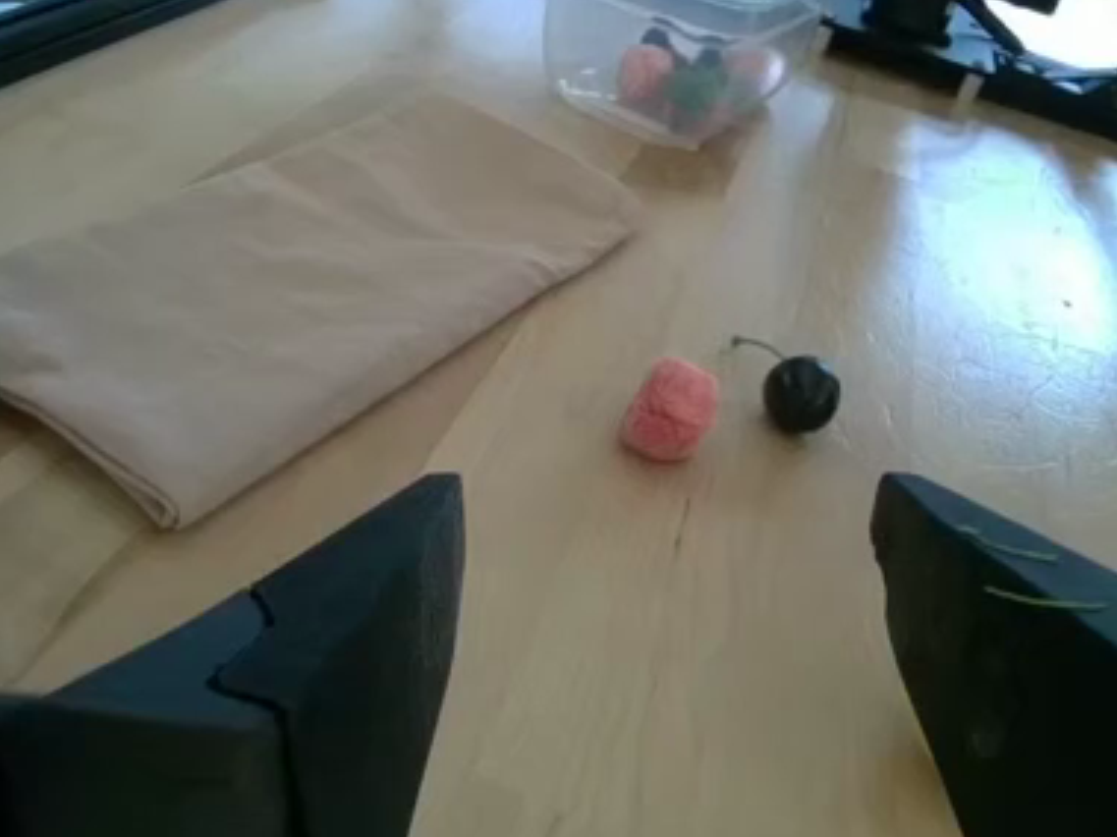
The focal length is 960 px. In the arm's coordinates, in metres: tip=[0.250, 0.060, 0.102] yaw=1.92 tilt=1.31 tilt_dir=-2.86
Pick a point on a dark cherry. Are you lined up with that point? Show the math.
Dark cherry: at (800, 393)
Where the gripper would land if it went straight down: below the picture
Gap right in the picture ≈ 0.090 m
Gap up in the picture ≈ 0.168 m
Picture right, in the arm's axes = (cos(yaw), sin(yaw)) = (cos(1.92), sin(1.92)) = (-0.342, 0.940)
Picture up, in the arm's axes = (-sin(yaw), cos(yaw)) = (-0.940, -0.342)
Move = gap right * picture right + gap up * picture up = 0.090 * (-0.342, 0.940) + 0.168 * (-0.940, -0.342) = (-0.189, 0.027) m
Goal = tip + move = (0.250, 0.060) + (-0.189, 0.027) = (0.061, 0.087) m
Distance to move = sqrt((-0.189)^2 + 0.027^2) = 0.191 m
Lined up (within 0.02 m)? 0.191 >= 0.02, so no
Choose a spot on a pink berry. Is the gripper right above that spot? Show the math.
Pink berry: at (667, 408)
Where the gripper would land if it went straight down: below the picture
Gap right in the picture ≈ 0.043 m
Gap up in the picture ≈ 0.147 m
Picture right, in the arm's axes = (cos(yaw), sin(yaw)) = (cos(1.92), sin(1.92)) = (-0.342, 0.940)
Picture up, in the arm's axes = (-sin(yaw), cos(yaw)) = (-0.940, -0.342)
Move = gap right * picture right + gap up * picture up = 0.043 * (-0.342, 0.940) + 0.147 * (-0.940, -0.342) = (-0.153, -0.010) m
Goal = tip + move = (0.250, 0.060) + (-0.153, -0.010) = (0.097, 0.050) m
Distance to move = sqrt((-0.153)^2 + (-0.010)^2) = 0.153 m
Lined up (within 0.02 m)? 0.153 >= 0.02, so no
